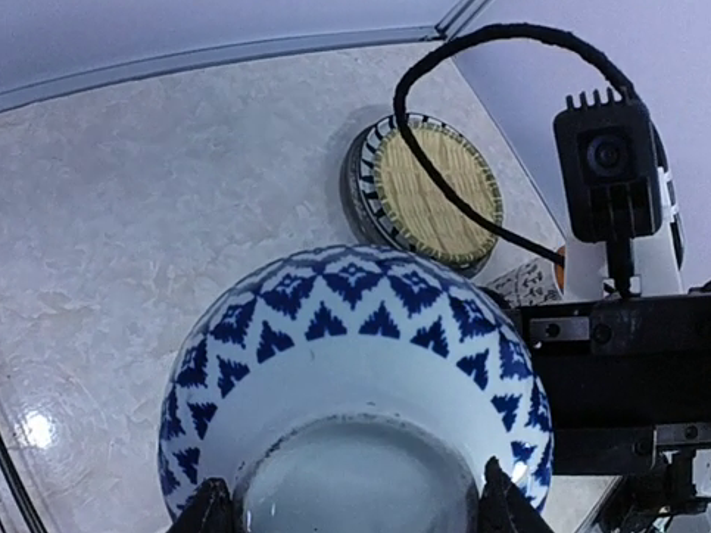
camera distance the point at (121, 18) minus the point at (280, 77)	-153 millimeters
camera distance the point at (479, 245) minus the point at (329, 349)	481 millimeters
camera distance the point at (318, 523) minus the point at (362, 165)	-469 millimeters
